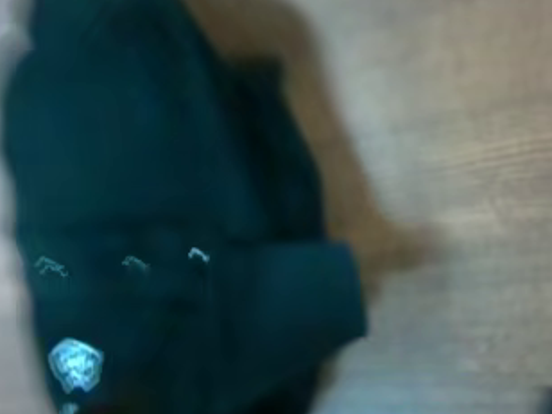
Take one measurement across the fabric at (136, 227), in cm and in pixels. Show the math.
Actual size ≈ 14.4 cm
Endpoints: (19, 249), (319, 195)
Size in the image = √((319 − 19)² + (249 − 195)²) = 305 px
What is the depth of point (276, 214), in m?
0.24
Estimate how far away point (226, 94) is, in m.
0.26
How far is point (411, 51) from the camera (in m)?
0.26
